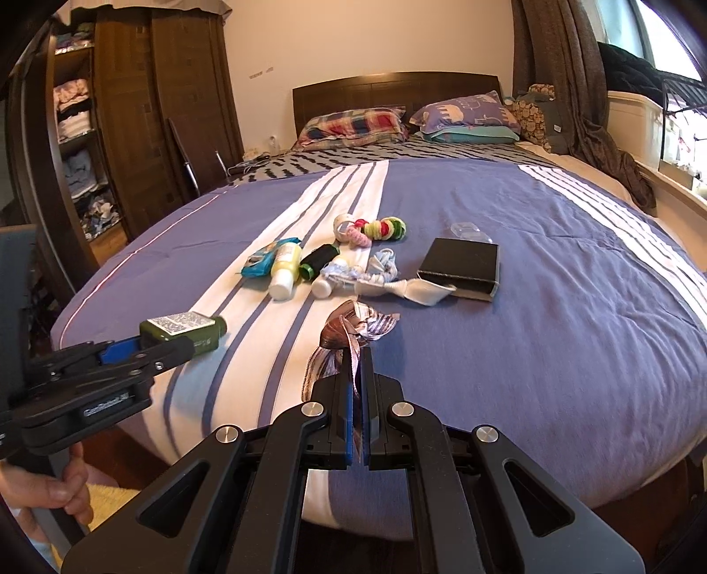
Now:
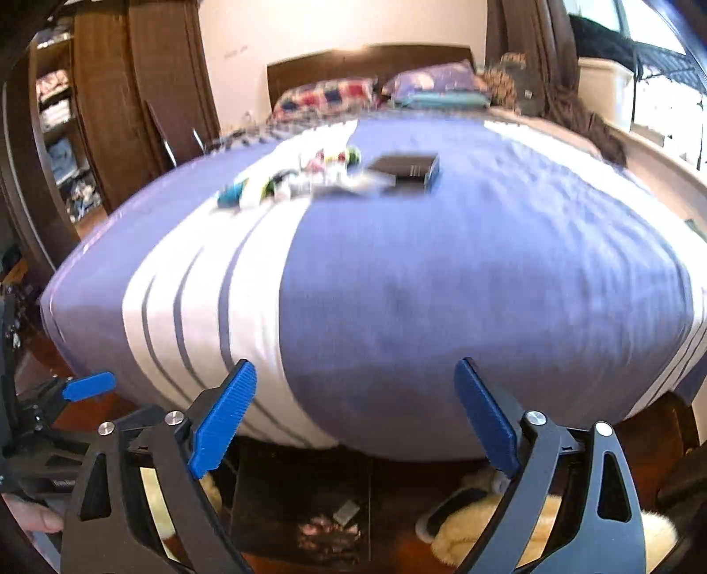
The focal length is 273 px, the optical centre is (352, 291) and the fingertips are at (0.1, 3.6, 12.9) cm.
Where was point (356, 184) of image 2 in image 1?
[413, 291]
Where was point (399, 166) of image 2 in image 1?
[457, 261]
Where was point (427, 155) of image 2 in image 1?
[484, 241]
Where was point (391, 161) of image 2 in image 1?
[446, 251]
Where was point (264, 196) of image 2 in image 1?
[297, 278]
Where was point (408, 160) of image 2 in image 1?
[465, 248]
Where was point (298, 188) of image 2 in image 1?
[341, 285]
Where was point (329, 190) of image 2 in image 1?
[378, 293]
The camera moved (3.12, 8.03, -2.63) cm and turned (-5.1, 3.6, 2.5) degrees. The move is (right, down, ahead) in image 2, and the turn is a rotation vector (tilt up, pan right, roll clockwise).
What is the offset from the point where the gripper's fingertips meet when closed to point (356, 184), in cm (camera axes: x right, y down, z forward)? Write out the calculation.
Match in image 1: (413, 291)
Lens distortion: too large to triangulate
Estimated depth ≈ 25.7 cm
Right of the camera ≈ 0.4 cm
Down from the camera ≈ -10.6 cm
Offset = (right, down, depth) − fingertips = (0.4, -10.6, 25.7) − (0.1, 3.6, 12.9) = (0.3, -14.2, 12.8) cm
Between the fingers? no
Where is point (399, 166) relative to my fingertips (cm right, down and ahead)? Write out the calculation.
Match in image 1: (457, 261)
Lens distortion: too large to triangulate
Estimated depth ≈ 26.3 cm
Right of the camera ≈ 4.9 cm
Down from the camera ≈ -13.1 cm
Offset = (right, down, depth) − fingertips = (4.9, -13.1, 26.3) − (0.1, 3.6, 12.9) = (4.8, -16.7, 13.4) cm
Between the fingers? no
